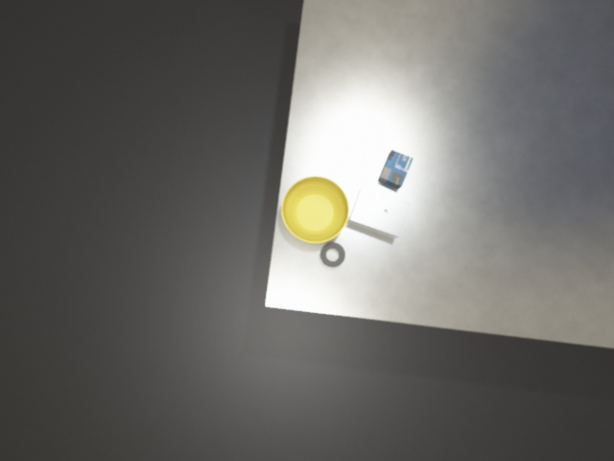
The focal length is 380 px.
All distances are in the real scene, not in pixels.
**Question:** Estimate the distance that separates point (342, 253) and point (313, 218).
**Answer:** ~11cm

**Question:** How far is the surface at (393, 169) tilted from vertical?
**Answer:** ~90°

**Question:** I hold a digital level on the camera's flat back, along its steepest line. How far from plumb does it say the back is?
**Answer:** ~84°

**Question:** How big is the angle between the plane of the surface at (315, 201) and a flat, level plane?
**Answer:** ~0°

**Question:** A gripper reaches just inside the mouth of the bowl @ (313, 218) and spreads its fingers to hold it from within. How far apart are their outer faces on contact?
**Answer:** ~16cm

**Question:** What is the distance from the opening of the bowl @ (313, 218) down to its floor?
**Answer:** ~6cm

